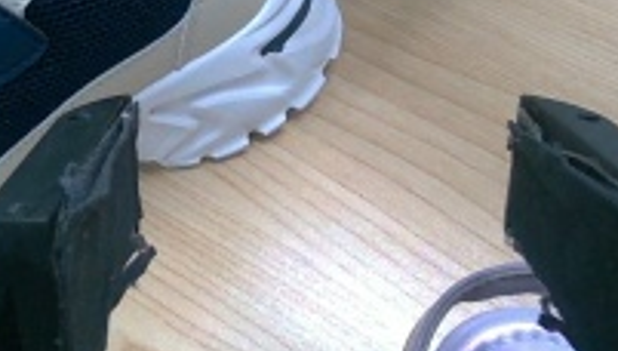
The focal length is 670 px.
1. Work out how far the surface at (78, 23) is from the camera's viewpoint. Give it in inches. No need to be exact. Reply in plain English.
Seen from the camera, the surface at (78, 23) lies at a depth of 6 in.
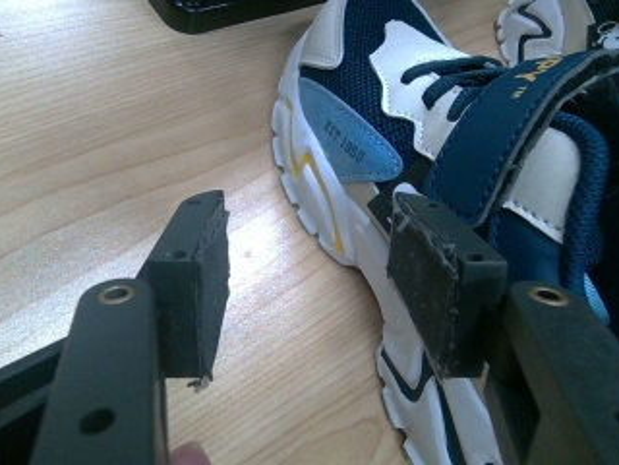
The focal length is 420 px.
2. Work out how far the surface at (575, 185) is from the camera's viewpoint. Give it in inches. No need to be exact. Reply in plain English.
Seen from the camera, the surface at (575, 185) lies at a depth of 4 in.
